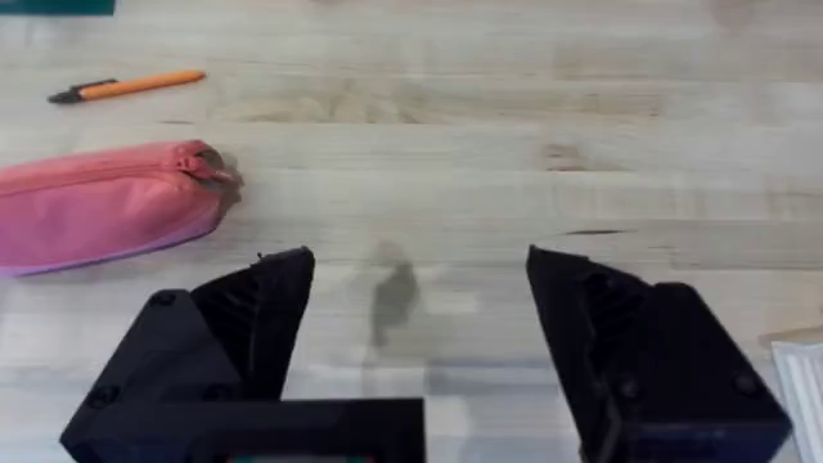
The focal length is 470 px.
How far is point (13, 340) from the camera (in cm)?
41.9
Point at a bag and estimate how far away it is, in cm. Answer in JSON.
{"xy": [104, 205], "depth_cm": 36.5}
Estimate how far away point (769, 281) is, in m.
0.427
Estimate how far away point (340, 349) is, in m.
0.418
